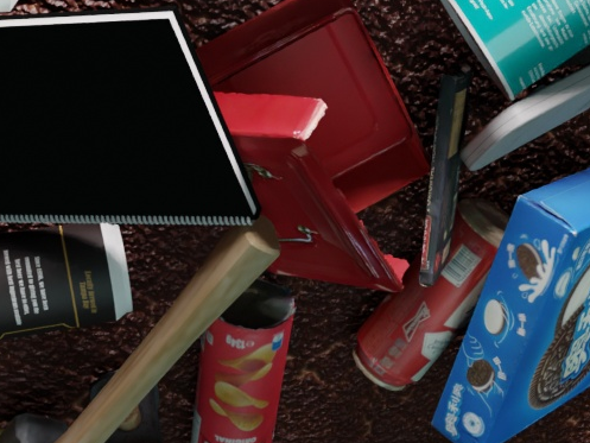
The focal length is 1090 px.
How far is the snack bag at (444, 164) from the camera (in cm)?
78.2
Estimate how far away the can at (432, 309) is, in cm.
88.9
